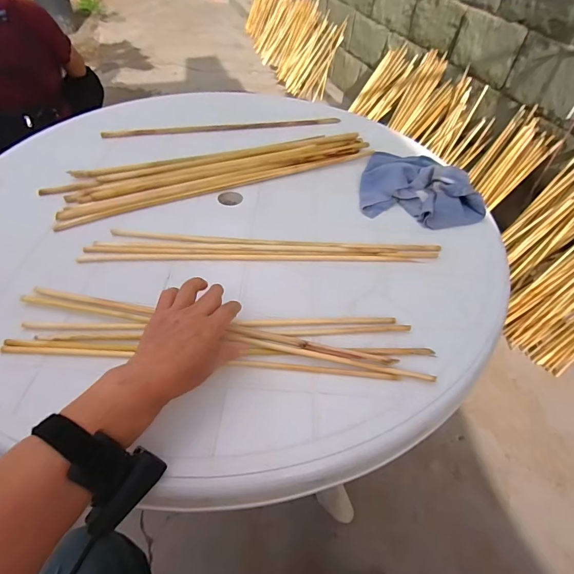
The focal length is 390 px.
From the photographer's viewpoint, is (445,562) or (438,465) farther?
(438,465)

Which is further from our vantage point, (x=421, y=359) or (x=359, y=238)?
(x=359, y=238)

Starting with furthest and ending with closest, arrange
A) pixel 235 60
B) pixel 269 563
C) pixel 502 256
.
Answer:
pixel 235 60 → pixel 269 563 → pixel 502 256

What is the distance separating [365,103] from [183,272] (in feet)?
5.45

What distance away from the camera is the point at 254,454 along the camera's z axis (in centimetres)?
37.0

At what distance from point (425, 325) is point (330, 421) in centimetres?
18.3

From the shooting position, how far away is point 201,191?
2.102ft

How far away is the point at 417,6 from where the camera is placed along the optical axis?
61.34 inches

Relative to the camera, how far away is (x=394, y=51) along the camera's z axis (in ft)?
5.67

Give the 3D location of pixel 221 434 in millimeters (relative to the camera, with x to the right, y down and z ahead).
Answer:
(-65, 146, 382)

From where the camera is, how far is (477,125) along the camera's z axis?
4.670ft

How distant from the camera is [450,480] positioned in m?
0.97

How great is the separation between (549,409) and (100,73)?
2.72m

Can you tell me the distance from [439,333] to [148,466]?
0.35 metres

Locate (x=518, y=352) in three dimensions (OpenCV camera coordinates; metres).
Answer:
(0.733, 0.207, 1.224)

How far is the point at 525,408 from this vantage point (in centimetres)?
111.3

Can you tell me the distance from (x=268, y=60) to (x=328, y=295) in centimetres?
244.1

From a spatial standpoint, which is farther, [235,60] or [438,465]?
[235,60]

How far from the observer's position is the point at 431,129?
1580 mm

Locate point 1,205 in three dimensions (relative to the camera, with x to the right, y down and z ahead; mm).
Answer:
(-427, -122, 578)

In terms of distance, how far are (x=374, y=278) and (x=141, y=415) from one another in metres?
0.34

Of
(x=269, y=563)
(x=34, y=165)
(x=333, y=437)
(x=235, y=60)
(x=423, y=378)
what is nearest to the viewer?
(x=333, y=437)

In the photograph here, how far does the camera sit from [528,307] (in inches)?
47.90
